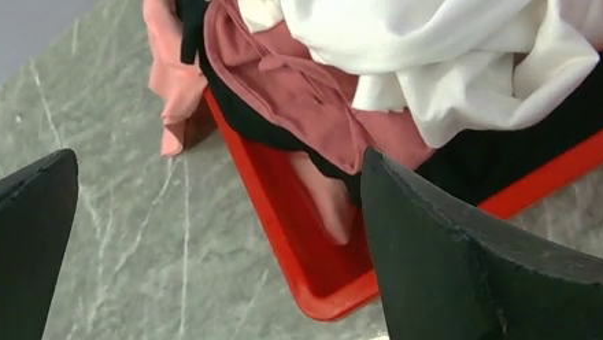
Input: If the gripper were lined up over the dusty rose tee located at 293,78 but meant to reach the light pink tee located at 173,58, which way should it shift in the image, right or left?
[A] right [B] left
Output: B
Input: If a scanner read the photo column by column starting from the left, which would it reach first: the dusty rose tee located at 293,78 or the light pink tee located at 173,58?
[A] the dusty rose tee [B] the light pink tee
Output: B
